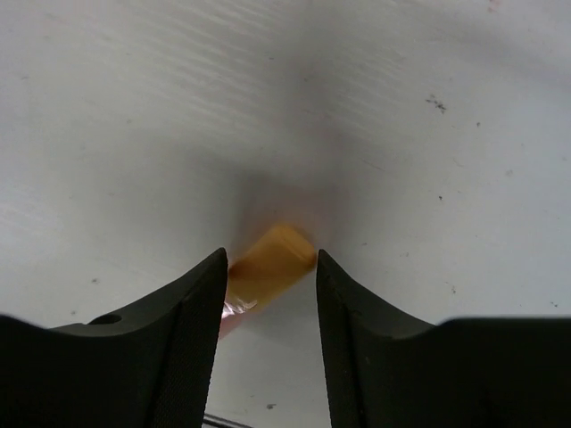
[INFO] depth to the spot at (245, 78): 0.12 m
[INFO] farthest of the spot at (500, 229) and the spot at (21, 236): The spot at (21, 236)
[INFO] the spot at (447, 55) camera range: 0.11 m
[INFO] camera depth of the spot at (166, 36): 0.11 m
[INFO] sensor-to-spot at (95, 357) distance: 0.05 m
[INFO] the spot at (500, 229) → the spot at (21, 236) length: 0.22 m
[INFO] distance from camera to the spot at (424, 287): 0.16 m
